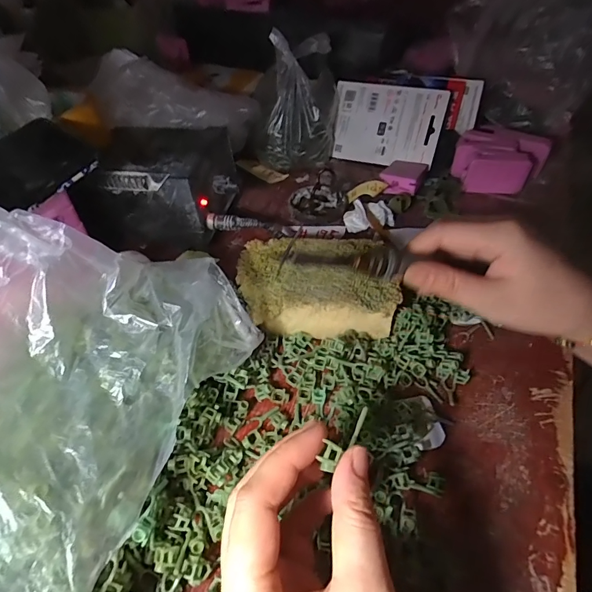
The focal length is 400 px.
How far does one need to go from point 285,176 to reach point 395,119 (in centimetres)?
17.2

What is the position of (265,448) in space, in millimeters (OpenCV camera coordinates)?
(-22, 109, 283)

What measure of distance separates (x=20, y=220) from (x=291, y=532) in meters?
0.23

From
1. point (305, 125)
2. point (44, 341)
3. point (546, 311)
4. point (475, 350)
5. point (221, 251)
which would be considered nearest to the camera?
point (44, 341)

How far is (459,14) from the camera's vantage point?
1.869 feet

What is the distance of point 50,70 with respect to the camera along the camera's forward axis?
0.63 m

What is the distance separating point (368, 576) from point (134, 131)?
0.46m

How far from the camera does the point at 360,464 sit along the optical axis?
18.4cm

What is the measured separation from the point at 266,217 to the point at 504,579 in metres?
0.39

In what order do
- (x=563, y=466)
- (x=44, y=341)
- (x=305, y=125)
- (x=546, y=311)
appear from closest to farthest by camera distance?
(x=44, y=341) < (x=546, y=311) < (x=563, y=466) < (x=305, y=125)

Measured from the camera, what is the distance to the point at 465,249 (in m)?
0.27

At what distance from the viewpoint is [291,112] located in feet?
1.69

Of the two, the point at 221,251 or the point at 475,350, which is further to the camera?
the point at 221,251

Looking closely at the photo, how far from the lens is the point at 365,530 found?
16.2 centimetres

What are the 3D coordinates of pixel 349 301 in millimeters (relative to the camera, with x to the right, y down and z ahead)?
(44, 5, 329)

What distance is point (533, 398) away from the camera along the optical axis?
318 millimetres

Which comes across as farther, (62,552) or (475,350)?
(475,350)

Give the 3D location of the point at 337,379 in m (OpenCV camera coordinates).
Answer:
(0.033, 0.067, 0.316)

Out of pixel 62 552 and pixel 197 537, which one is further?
pixel 197 537

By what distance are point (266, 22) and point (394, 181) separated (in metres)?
0.34

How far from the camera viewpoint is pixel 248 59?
2.420ft

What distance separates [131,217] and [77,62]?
46.2 centimetres

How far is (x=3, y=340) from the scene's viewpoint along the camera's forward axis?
0.713 ft
